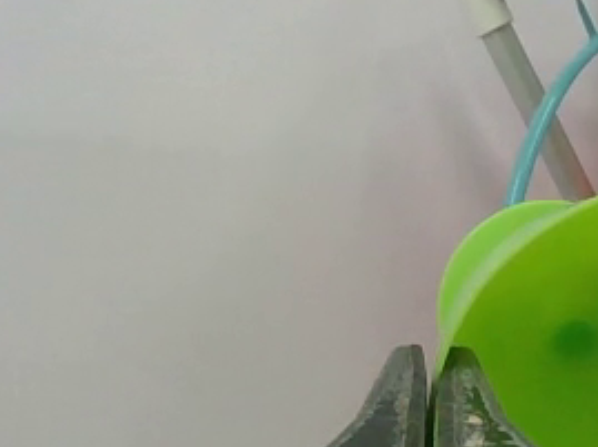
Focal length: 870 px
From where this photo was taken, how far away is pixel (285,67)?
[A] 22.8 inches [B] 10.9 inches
A
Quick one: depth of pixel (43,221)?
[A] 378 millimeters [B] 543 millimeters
B
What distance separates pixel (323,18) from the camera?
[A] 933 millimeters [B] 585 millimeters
B
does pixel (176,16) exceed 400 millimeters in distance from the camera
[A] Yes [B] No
A
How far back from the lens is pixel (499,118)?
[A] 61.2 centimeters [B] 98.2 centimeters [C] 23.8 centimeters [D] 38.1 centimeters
A
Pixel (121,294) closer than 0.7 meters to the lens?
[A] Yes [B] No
A
